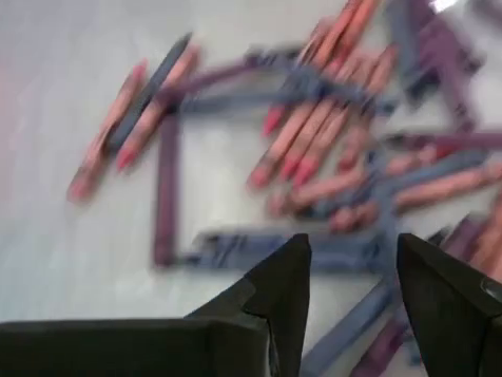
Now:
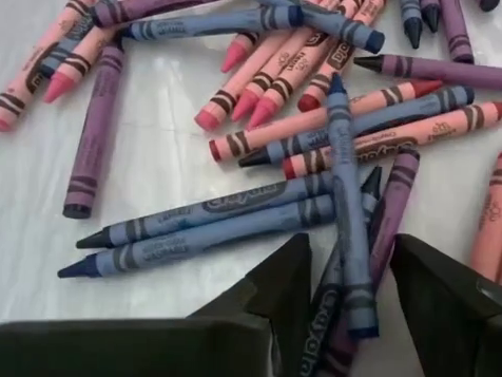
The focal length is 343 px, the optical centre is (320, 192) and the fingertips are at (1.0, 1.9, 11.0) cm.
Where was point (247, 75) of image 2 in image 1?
[286, 140]
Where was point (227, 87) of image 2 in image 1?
[272, 152]
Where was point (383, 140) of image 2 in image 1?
[412, 197]
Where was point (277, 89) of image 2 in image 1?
[314, 151]
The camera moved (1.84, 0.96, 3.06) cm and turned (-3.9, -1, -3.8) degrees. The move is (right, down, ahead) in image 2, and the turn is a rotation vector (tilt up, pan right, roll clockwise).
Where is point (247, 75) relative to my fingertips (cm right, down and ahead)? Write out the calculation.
Match in image 1: (286, 140)
Lens distortion: small
Corrected for the turn = (286, 140) rotated by (3.9, 1, 3.8) degrees = (296, 114)
Parallax in x = 296 - 247 = 49 px
Pixels from centre = 296 - 320 = -24 px
Depth = (focal length × move right - pixels from centre × move ahead) / parallax = (343 × 1.84 - (-24) × 3.06) / 49 = (631.12 - (-73.44)) / 49 = 704.56 / 49 = 14.4 cm
Right of the camera = (x - centre x) × depth / focal length = (247 - 320) × 14.4 / 343 = -3.1 cm
Down from the camera = (y - centre y) × depth / focal length = (75 - 192) × 14.4 / 343 = -4.9 cm
From the fingertips = (right, down, depth) - fingertips = (-3.1, -4.9, 14.4) - (1.0, 1.9, 11.0) = (-4.1, -6.8, 3.4) cm
Between the fingers? no
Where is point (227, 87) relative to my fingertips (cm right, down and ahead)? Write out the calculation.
Match in image 1: (272, 152)
Lens distortion: small
Corrected for the turn = (272, 152) rotated by (3.9, 1, 3.8) degrees = (281, 125)
Parallax in x = 281 - 227 = 54 px
Pixels from centre = 281 - 320 = -39 px
Depth = (focal length × move right - pixels from centre × move ahead) / parallax = (343 × 1.84 - (-39) × 3.06) / 54 = (631.12 - (-119.34)) / 54 = 750.46 / 54 = 13.9 cm
Right of the camera = (x - centre x) × depth / focal length = (227 - 320) × 13.9 / 343 = -3.8 cm
Down from the camera = (y - centre y) × depth / focal length = (87 - 192) × 13.9 / 343 = -4.3 cm
From the fingertips = (right, down, depth) - fingertips = (-3.8, -4.3, 13.9) - (1.0, 1.9, 11.0) = (-4.8, -6.2, 2.9) cm
Between the fingers? no
